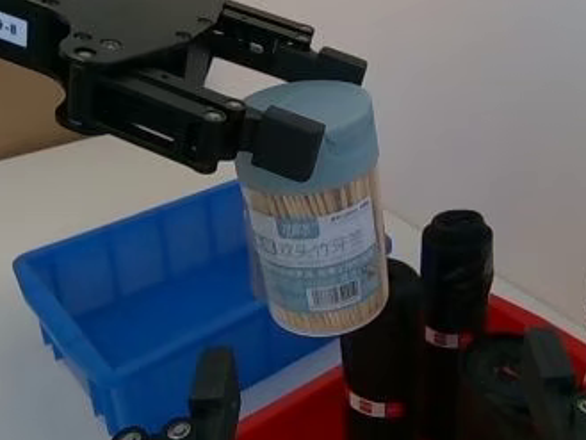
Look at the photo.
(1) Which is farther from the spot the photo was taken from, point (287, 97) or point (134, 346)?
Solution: point (134, 346)
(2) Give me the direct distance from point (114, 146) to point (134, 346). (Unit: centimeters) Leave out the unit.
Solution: 39.9
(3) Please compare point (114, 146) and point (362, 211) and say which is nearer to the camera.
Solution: point (362, 211)
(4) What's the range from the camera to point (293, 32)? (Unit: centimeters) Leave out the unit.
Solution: 26.0
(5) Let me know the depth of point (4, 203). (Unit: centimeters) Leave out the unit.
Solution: 79.2
